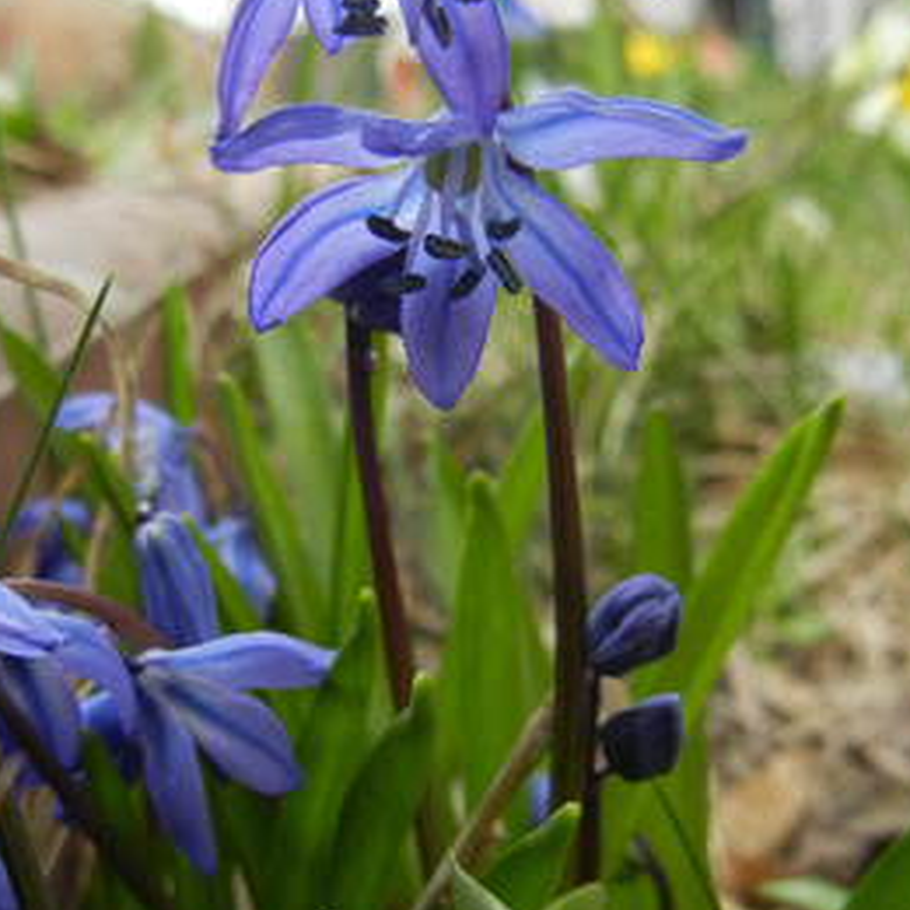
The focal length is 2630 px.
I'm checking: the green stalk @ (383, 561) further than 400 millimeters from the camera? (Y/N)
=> N
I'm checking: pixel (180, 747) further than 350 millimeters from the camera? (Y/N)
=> N
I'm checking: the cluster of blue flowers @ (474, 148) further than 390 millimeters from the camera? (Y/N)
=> N
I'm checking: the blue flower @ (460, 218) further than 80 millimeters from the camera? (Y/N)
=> Y
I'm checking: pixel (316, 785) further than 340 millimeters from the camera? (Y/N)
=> N
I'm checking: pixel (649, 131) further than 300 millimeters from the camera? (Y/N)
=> N
